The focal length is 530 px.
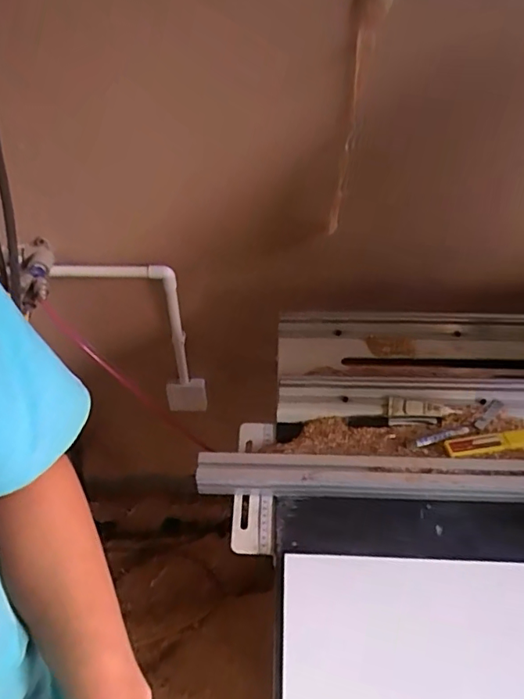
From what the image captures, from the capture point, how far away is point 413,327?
0.88 meters

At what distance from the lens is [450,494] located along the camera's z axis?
70.1 cm

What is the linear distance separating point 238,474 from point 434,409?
0.30 meters

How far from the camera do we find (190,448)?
130.0 cm

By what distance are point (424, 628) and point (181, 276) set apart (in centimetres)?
69.3

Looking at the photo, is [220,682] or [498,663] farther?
[220,682]

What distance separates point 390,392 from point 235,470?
0.26 metres

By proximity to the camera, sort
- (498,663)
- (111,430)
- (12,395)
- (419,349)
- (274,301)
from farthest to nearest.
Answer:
(111,430) → (274,301) → (419,349) → (498,663) → (12,395)

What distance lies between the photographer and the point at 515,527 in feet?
2.28

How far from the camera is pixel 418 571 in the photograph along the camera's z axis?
62.9cm

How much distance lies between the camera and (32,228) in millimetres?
921

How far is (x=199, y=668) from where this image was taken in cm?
141.5

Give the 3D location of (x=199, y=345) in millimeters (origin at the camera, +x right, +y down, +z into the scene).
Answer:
(-134, -9, 1145)

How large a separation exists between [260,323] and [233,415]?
25.6 cm

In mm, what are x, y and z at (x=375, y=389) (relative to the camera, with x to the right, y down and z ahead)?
(167, 60, 788)

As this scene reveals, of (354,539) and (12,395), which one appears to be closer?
(12,395)

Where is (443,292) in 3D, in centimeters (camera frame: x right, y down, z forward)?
(37.0, -11.6, 108.8)

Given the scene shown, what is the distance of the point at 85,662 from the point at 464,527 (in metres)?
0.51

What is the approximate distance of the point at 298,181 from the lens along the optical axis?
2.733ft

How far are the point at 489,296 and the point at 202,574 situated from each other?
1.02m

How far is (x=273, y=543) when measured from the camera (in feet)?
2.20

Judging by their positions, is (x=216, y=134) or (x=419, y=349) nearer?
(x=216, y=134)

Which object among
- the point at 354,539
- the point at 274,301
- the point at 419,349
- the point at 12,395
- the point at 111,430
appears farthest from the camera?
the point at 111,430
